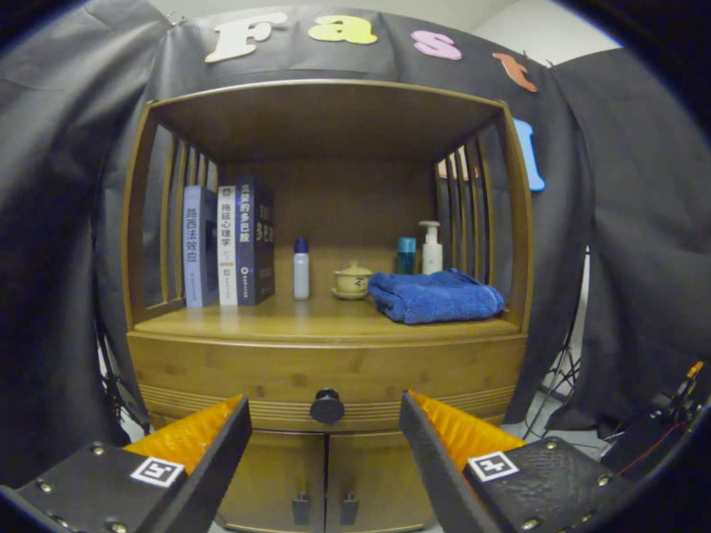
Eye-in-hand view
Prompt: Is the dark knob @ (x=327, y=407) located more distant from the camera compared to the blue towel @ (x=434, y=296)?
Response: no

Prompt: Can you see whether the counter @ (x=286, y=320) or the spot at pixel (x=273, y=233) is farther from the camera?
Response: the spot at pixel (x=273, y=233)

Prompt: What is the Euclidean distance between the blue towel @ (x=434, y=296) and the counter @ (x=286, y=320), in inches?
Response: 8.3 in

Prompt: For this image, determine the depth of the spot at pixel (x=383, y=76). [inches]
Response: 27.1 in

